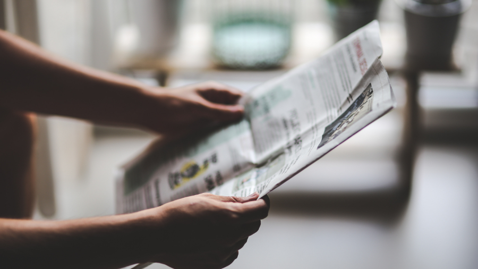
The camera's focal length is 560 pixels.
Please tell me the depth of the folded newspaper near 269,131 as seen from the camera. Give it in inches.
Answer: 36.3 inches
